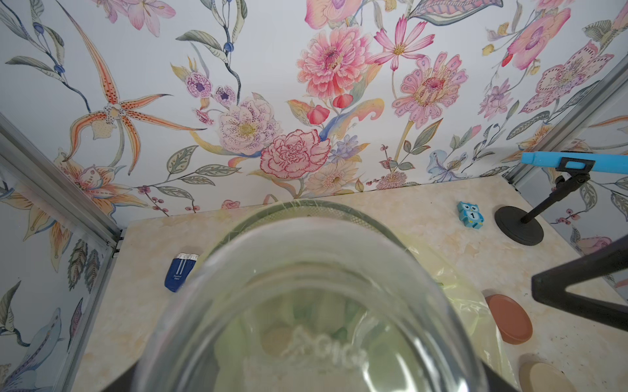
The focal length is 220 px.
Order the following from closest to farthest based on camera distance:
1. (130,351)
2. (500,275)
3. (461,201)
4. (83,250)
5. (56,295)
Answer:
(130,351) < (56,295) < (83,250) < (500,275) < (461,201)

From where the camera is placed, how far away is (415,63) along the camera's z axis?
399mm

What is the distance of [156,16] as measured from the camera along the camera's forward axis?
279mm

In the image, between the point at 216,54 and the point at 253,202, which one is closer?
the point at 216,54

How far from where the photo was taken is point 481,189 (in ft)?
2.269

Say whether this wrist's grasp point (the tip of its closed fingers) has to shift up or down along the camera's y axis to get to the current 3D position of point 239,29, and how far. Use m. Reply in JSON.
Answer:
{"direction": "up", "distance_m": 0.262}

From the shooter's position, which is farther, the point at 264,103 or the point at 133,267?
the point at 133,267

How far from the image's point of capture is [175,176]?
46.2cm

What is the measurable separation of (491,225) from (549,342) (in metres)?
0.255

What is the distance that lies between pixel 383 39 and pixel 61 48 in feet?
1.478

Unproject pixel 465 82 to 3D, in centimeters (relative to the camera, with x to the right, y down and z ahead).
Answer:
(31.7, -21.0, 45.1)

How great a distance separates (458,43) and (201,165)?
1.745ft

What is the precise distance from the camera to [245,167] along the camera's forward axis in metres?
0.484

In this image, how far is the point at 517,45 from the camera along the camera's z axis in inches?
16.45

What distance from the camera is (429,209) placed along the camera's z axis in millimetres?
620

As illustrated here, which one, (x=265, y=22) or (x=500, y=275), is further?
(x=500, y=275)

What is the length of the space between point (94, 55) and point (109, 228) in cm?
37.4

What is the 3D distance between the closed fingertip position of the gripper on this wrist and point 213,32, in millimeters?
356

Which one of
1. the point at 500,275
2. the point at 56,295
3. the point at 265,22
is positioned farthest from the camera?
the point at 500,275

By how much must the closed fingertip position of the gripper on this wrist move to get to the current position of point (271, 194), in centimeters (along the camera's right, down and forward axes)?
(-10.0, -4.2, 46.8)

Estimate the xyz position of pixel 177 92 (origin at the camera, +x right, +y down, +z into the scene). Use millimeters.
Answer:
(-211, -147, 348)

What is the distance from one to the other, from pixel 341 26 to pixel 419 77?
18.7 cm

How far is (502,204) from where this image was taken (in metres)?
0.657

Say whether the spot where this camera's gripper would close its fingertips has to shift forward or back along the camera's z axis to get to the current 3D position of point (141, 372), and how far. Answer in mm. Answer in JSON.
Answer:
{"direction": "back", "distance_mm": 39}

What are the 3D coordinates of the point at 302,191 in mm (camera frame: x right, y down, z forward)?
(-22, 1, 582)

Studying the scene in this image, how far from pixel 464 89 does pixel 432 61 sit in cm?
12.0

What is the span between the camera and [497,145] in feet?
2.066
